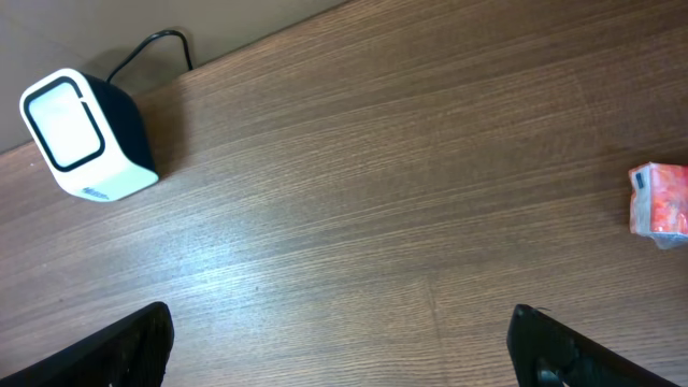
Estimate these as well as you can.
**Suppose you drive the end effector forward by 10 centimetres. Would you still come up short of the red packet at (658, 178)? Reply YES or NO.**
YES.

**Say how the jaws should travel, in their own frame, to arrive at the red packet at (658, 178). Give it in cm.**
Go 22.8 centimetres to the right, 2.3 centimetres down and 16.1 centimetres forward.

